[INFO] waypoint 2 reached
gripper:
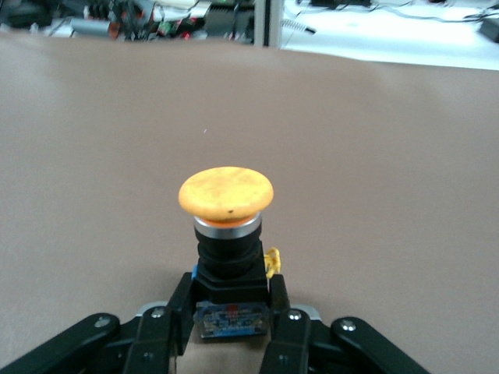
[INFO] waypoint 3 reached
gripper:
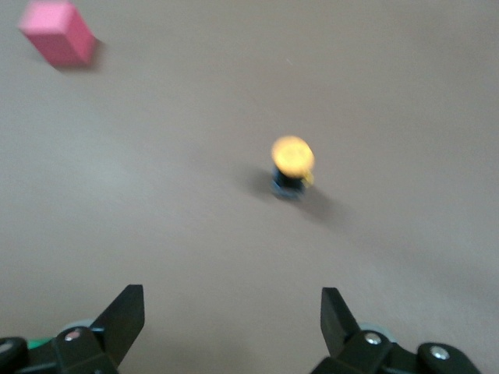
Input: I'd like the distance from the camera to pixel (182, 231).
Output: Close to 35.0 cm.
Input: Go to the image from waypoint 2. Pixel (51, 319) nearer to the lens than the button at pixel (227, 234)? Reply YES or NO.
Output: NO
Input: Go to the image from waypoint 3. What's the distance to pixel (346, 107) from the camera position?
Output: That's 40.2 cm.
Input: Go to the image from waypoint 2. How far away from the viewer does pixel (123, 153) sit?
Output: I'd estimate 27.5 cm.
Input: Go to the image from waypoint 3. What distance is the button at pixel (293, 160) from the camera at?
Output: The button at pixel (293, 160) sits about 27.5 cm away.
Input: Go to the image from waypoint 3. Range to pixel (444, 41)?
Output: Estimated at 43.5 cm.
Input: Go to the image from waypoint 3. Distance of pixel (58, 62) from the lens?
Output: Looks like 46.5 cm.
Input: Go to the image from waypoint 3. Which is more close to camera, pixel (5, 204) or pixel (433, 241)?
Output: Pixel (433, 241), by the look of it.
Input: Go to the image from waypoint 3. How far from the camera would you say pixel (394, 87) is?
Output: Around 40.9 cm.
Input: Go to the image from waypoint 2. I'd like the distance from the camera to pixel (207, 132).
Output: About 30.7 cm.
